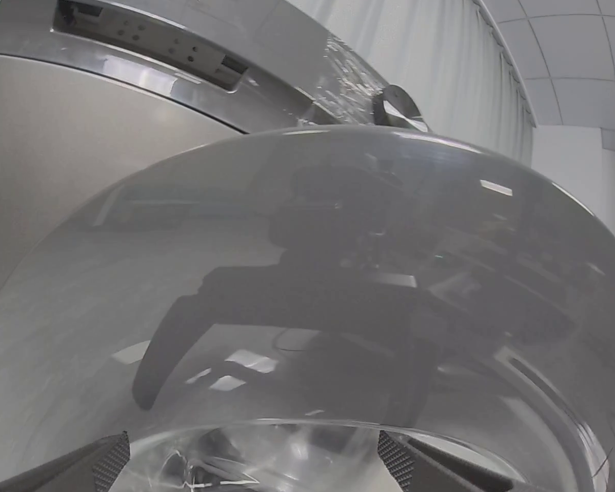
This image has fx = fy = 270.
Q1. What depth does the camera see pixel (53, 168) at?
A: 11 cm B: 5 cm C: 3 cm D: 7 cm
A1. A

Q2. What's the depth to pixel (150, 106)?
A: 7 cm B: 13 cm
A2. B

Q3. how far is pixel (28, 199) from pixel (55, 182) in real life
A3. 2 cm

